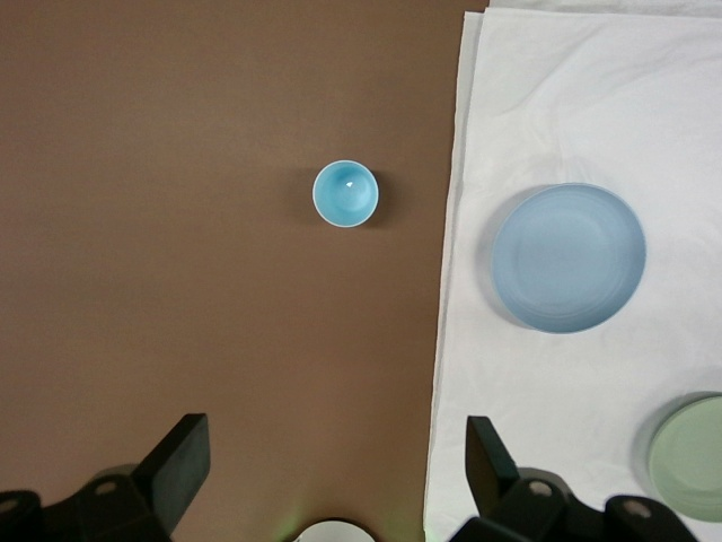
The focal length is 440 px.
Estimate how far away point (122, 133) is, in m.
0.587
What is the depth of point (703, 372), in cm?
60.7
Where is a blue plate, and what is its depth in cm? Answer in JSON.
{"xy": [568, 258], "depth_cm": 58.0}
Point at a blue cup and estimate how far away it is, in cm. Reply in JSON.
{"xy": [345, 193], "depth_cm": 57.8}
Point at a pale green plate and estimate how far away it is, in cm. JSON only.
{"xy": [688, 459], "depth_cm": 62.6}
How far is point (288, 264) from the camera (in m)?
0.611
